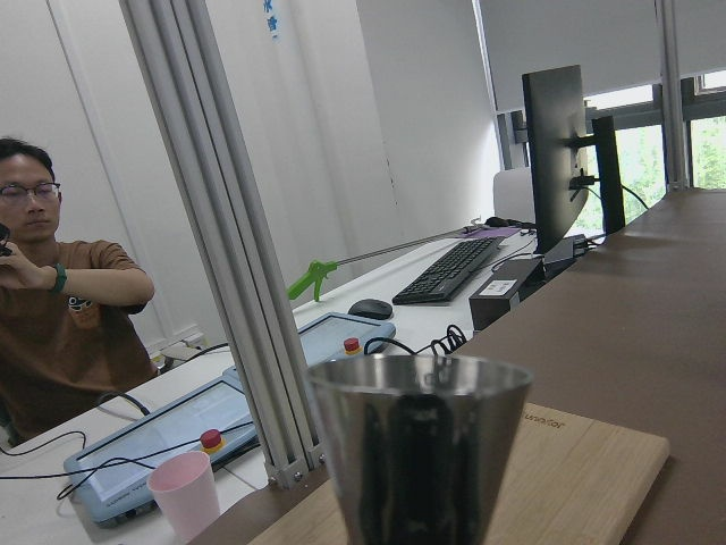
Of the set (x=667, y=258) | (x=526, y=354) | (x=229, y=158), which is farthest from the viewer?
(x=667, y=258)

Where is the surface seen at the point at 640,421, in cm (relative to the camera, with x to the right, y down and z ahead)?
(26.9, 14.2, 51.2)

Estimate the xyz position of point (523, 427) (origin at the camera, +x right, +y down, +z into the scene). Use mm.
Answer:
(156, 148, 515)

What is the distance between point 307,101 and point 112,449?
2059mm

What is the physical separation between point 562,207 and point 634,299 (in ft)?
1.050

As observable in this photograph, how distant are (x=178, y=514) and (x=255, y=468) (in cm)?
14.2

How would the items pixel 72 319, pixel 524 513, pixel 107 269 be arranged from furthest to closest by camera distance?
1. pixel 72 319
2. pixel 107 269
3. pixel 524 513

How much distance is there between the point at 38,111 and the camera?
6.656 feet

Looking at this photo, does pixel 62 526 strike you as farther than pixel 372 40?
No

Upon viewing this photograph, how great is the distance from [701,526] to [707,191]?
1.091m

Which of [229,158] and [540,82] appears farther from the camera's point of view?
[540,82]

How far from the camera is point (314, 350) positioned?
102.7 centimetres

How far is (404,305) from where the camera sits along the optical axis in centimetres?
122.5

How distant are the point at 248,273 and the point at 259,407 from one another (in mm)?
129

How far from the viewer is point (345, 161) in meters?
2.561

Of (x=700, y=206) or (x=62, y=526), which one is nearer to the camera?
(x=62, y=526)

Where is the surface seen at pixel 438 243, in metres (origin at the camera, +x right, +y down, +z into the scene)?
(0.242, -0.104, 1.709)

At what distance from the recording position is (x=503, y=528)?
402 millimetres

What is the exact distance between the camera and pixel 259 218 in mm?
483

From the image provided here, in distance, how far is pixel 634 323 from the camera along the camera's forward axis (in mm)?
703

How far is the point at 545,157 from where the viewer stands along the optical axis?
934mm

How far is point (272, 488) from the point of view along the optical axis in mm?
522

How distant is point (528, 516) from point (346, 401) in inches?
13.08
